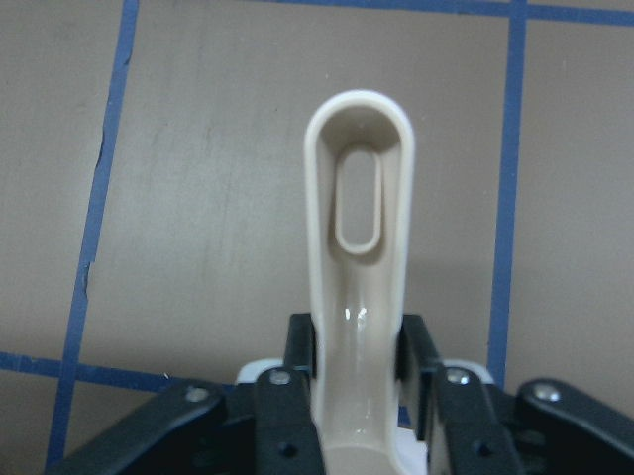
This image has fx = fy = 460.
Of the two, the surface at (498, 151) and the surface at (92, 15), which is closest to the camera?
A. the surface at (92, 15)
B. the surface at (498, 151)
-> B. the surface at (498, 151)
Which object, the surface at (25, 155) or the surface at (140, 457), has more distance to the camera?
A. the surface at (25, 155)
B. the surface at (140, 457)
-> A. the surface at (25, 155)
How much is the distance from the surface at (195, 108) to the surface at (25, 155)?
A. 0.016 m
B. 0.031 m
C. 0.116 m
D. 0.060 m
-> C. 0.116 m
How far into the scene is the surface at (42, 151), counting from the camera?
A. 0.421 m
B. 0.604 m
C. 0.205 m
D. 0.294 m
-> D. 0.294 m
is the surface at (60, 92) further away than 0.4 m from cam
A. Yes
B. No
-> B. No
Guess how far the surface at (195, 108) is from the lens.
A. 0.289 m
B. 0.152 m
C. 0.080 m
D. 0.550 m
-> A. 0.289 m
